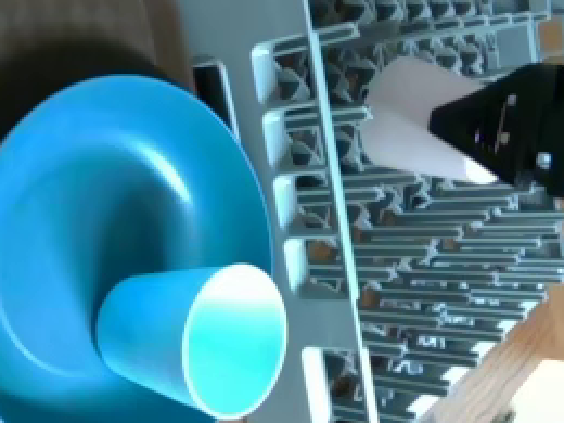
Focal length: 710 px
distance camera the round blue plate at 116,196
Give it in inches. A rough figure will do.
16 inches

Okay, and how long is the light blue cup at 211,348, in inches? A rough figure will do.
4 inches

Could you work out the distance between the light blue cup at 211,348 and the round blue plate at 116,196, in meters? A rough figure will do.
0.10 meters

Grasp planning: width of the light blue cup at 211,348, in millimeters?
64 millimeters

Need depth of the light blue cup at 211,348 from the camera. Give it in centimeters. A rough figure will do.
38 centimeters

